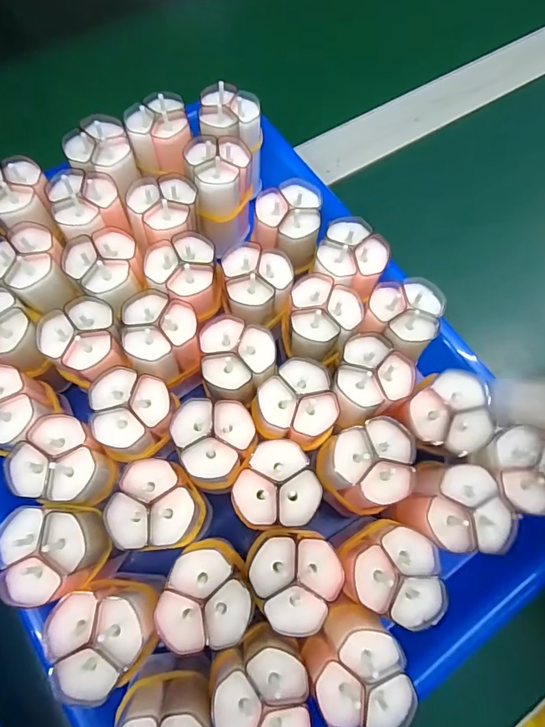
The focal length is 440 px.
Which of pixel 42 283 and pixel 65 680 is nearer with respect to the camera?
pixel 65 680

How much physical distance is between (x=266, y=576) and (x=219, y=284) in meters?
0.12

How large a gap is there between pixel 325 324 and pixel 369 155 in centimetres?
17.9

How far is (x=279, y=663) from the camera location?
0.531ft

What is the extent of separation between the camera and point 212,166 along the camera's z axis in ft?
0.73

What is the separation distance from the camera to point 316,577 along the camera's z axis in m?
0.17

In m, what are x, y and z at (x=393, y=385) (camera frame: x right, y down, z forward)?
(0.053, 0.009, 0.195)

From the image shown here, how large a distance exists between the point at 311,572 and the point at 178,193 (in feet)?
0.60

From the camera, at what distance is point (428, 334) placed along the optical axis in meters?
0.20

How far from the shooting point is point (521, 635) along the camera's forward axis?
0.23 meters

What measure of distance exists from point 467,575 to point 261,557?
11.5cm

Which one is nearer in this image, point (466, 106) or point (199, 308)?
point (199, 308)

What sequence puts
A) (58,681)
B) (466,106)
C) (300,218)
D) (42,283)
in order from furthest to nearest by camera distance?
(466,106) → (300,218) → (42,283) → (58,681)

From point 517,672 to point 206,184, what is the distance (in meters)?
0.29

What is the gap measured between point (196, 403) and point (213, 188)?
0.11 meters

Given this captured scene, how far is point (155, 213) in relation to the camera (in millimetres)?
214

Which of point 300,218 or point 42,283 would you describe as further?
point 300,218

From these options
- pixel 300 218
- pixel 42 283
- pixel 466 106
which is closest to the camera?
pixel 42 283

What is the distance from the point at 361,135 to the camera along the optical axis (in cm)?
32.3

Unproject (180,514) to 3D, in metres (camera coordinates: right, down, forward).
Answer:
(-0.037, 0.059, 0.176)

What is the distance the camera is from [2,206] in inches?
8.28

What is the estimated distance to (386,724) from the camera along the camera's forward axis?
0.514 ft

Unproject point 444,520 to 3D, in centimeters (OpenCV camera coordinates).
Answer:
(6.8, 6.2, 18.0)
